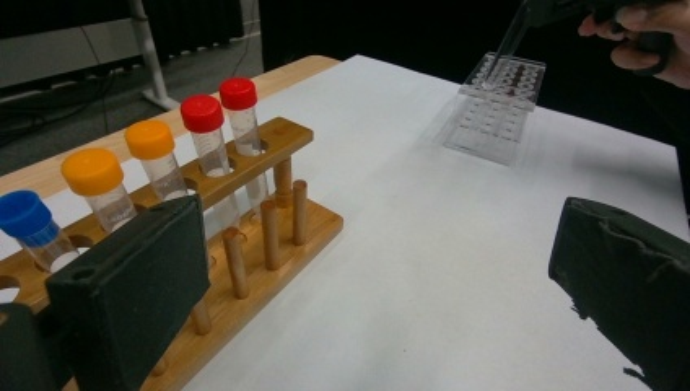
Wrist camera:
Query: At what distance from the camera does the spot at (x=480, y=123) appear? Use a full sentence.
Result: The range from the camera to the spot at (x=480, y=123) is 16.2 inches.
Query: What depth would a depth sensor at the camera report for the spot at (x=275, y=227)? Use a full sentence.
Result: Seen from the camera, the spot at (x=275, y=227) lies at a depth of 8.9 inches.
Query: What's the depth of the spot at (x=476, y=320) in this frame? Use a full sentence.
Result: Looking through the camera, the spot at (x=476, y=320) is about 9.7 inches away.
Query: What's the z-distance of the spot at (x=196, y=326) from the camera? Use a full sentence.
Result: Along the camera's viewing axis, the spot at (x=196, y=326) is 8.0 inches out.
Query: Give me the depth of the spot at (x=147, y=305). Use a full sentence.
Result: The z-distance from the camera to the spot at (x=147, y=305) is 2.6 inches.
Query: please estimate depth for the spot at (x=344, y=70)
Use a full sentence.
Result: Relative to the camera, the spot at (x=344, y=70) sits at a depth of 23.4 inches.
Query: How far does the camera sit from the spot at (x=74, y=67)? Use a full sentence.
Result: The distance from the camera to the spot at (x=74, y=67) is 55.7 inches.
